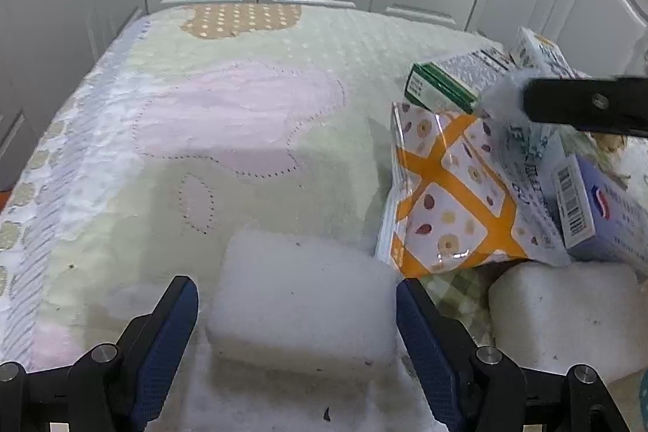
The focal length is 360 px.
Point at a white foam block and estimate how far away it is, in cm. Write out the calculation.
Pixel: (301, 297)
Opposite edges: (215, 292), (395, 318)
Span in the image = √((395 - 215)² + (318 - 292)²) = 182 px
Actual span ≈ 5.6 cm
Distance from the camera = focal length · actual span / span in the image = 360 · 5.6 / 182 = 11.1 cm
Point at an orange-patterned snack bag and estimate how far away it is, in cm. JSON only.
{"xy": [452, 196], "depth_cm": 12.5}
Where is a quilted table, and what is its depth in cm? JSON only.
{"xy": [208, 109], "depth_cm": 20.3}
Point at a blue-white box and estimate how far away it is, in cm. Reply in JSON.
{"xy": [603, 213], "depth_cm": 12.0}
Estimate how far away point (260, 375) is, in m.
0.116
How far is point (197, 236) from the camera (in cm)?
15.1
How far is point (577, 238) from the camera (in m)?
0.119
